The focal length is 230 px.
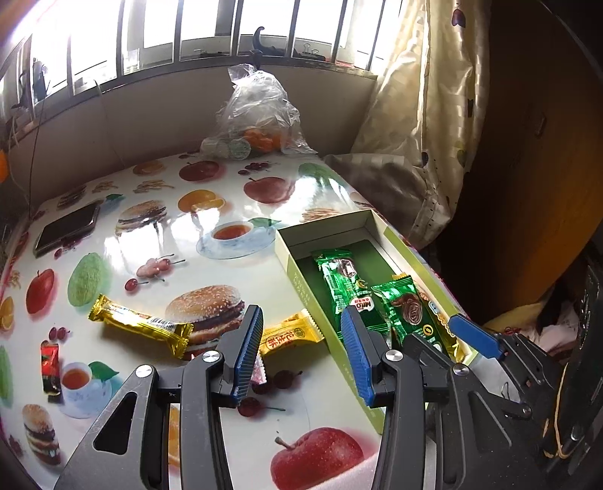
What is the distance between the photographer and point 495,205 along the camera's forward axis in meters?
0.605

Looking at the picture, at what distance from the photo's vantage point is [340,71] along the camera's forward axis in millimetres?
508

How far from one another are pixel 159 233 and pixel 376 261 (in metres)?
0.303

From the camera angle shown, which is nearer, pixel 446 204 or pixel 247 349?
pixel 247 349

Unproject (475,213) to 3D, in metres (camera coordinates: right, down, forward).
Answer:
(0.673, -0.154, 0.694)

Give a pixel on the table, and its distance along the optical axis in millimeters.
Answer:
(234,271), 263 millimeters

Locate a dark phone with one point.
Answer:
[68,228]

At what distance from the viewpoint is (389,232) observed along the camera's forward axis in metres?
0.295

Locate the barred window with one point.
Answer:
[211,29]

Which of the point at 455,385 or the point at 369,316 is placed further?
the point at 369,316

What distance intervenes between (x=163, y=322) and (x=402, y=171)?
64.0 cm

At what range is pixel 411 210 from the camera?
59.4 cm

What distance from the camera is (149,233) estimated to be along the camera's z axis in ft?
0.932

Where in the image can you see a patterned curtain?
[426, 124]

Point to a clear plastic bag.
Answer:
(260,117)

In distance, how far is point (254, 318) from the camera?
4.20 inches

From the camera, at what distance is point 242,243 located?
11.55 inches

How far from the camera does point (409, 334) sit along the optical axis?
0.142 metres

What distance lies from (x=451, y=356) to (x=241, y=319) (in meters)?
0.233

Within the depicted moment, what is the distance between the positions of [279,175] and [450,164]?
475 mm

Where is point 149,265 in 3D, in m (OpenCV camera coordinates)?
(-0.190, 0.015, 0.249)

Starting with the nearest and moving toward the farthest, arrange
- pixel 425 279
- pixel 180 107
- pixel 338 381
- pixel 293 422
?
pixel 293 422 → pixel 338 381 → pixel 425 279 → pixel 180 107
